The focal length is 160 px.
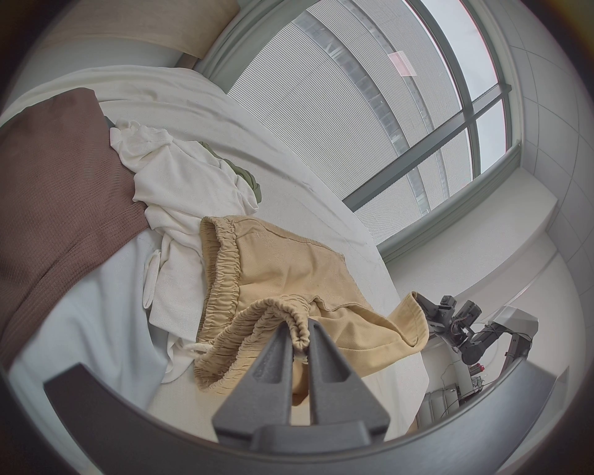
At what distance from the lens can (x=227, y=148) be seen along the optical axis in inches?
13.81

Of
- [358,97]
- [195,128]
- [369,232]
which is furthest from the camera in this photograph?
[369,232]

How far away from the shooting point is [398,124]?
0.98m

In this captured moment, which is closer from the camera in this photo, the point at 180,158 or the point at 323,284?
the point at 180,158

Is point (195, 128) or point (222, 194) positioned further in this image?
point (195, 128)

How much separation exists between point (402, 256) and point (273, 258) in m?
2.21

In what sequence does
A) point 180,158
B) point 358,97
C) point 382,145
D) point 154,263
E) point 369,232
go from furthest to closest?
point 369,232 → point 382,145 → point 358,97 → point 180,158 → point 154,263

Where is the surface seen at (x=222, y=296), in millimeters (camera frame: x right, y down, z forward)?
(-65, 52, 129)

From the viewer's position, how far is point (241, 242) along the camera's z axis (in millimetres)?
163

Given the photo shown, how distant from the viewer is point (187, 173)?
0.17m

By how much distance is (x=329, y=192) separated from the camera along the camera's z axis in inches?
41.81

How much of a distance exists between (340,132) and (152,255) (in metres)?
1.29

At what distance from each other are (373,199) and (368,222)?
0.28 meters

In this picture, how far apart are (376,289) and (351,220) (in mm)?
536

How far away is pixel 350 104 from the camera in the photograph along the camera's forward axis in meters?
0.87

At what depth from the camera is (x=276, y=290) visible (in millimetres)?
177

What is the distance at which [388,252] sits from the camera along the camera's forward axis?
178.6 cm

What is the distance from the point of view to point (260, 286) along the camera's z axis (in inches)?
6.44

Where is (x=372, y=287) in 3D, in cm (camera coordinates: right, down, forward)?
(32.5, 21.1, 62.5)

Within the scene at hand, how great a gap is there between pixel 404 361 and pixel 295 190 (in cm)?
79.2

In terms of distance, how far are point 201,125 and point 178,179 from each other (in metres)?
0.30

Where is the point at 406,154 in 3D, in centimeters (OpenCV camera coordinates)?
(97.4, -74.5, 115.0)

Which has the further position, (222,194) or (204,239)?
(222,194)
